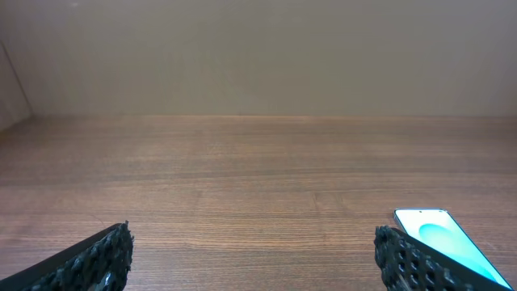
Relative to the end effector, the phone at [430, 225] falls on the right.
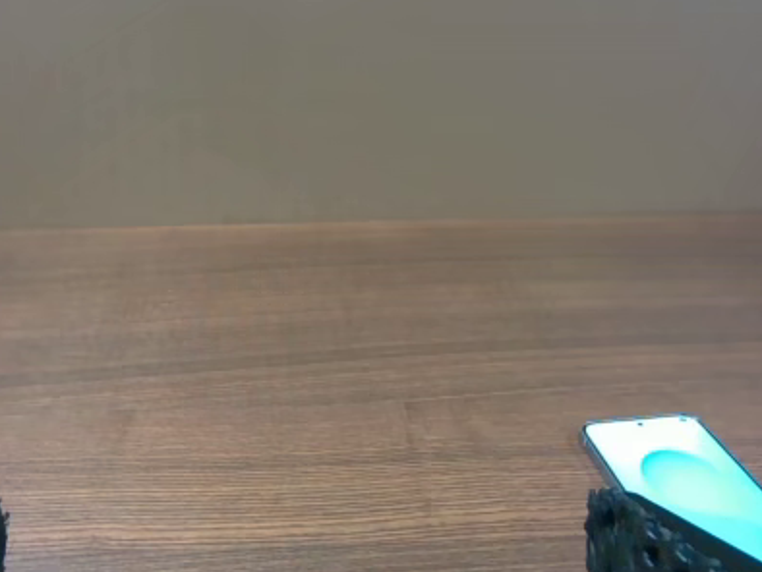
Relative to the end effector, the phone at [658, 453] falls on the right.
